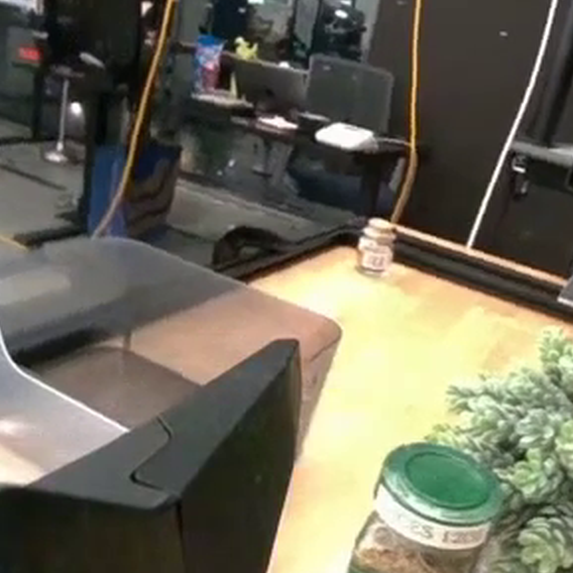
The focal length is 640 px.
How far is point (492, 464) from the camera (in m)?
0.267
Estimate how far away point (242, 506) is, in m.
0.076
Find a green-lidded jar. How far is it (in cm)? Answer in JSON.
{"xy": [437, 500], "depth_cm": 22.2}
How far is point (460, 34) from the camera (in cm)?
276.2
